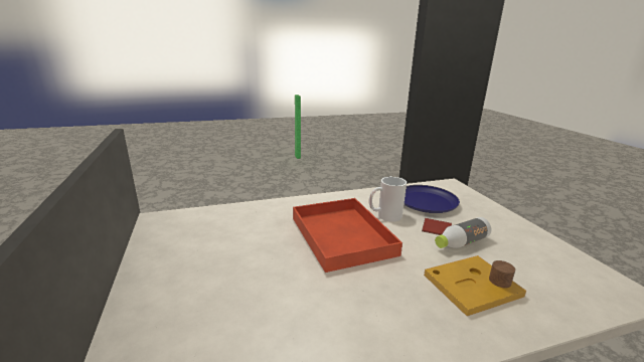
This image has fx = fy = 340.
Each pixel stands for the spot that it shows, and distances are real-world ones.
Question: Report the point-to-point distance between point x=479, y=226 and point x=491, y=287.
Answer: roughly 19.9 centimetres

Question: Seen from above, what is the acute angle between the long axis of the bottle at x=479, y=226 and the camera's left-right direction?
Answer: roughly 29 degrees

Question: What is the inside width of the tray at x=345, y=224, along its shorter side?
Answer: roughly 18.6 centimetres

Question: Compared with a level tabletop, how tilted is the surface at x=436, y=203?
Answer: roughly 0 degrees

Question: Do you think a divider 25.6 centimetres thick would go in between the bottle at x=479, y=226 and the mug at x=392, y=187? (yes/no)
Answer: no

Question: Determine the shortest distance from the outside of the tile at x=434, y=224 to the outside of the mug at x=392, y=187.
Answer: roughly 6.2 centimetres

